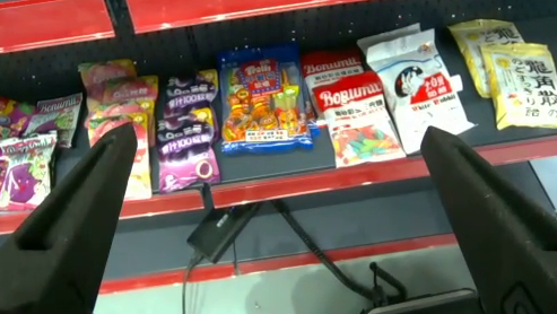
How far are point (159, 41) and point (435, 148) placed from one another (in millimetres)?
669

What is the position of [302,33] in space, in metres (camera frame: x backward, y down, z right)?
(-0.729, -0.244, 0.045)

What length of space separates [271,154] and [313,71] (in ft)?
0.622

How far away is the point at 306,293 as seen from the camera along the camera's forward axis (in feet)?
3.327

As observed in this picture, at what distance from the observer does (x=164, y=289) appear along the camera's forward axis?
1007 mm

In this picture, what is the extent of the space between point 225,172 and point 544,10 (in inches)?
28.88

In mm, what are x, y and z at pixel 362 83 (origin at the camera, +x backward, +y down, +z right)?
(-666, -131, 147)

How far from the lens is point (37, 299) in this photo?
6.3 cm

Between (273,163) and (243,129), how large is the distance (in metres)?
0.079

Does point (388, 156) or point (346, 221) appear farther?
point (346, 221)

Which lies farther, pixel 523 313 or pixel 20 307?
pixel 523 313

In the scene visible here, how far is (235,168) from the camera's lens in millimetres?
633

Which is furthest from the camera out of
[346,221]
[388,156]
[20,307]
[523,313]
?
[346,221]

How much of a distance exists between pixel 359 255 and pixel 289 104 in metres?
0.529

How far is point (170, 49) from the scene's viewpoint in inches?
27.67

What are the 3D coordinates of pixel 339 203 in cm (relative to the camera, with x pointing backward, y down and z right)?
(-101.8, 13.0, 16.4)

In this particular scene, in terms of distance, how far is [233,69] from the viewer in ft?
2.271

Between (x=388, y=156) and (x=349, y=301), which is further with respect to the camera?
(x=349, y=301)

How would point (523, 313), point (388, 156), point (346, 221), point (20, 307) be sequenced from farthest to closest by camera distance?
point (346, 221) > point (388, 156) > point (523, 313) > point (20, 307)

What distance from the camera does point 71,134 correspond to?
0.672 meters

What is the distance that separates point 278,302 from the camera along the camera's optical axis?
1.006 m

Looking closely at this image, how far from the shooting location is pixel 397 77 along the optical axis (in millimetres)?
667

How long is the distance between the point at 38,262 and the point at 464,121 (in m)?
0.706
